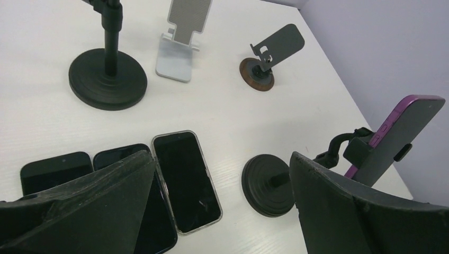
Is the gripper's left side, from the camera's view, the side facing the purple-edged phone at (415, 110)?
No.

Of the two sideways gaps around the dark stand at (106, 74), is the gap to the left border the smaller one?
Yes.

